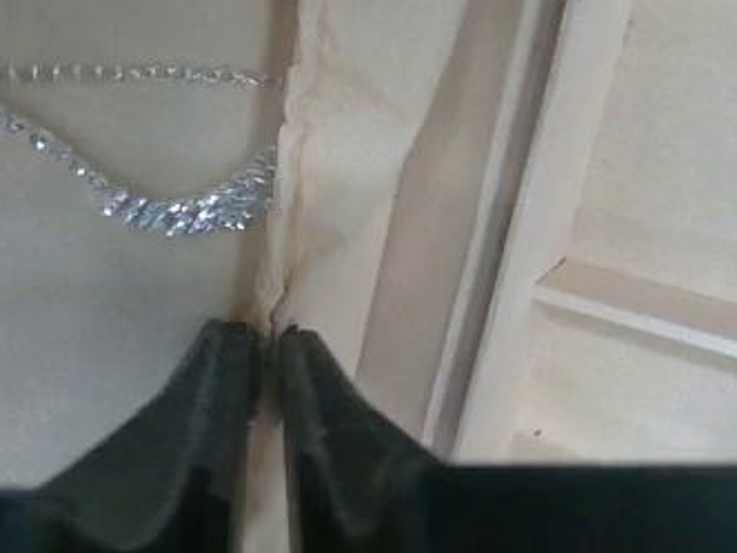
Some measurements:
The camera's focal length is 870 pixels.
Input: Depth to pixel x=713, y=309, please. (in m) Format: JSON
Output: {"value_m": 0.205}
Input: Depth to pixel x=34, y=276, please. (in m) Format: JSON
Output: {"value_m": 0.116}
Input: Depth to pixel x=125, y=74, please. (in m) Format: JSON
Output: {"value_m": 0.116}
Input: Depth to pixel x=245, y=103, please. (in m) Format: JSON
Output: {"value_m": 0.133}
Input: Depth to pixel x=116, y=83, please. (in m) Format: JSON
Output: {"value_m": 0.115}
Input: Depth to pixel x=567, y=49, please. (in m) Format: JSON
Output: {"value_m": 0.165}
